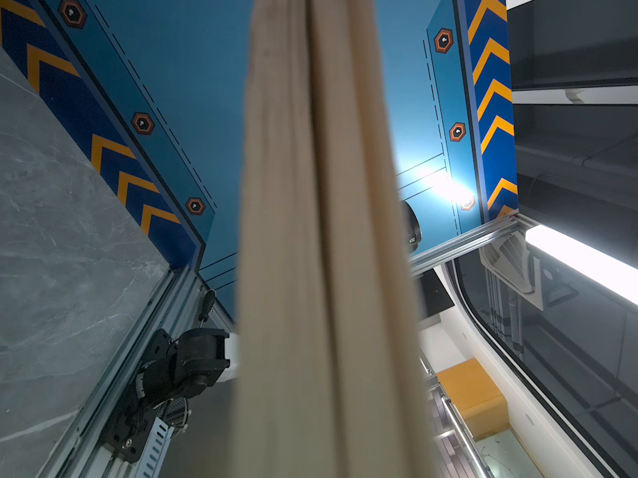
How far off is the point at <147, 21> from whoever took this picture?
Options: 20 inches | 39 inches | 74 inches
20 inches
closer to camera: the point at <12, 221> or the point at <20, 105>?
Options: the point at <20, 105> | the point at <12, 221>
the point at <12, 221>
What depth does the camera see the point at <62, 256> at?
Options: 16 inches | 11 inches
16 inches
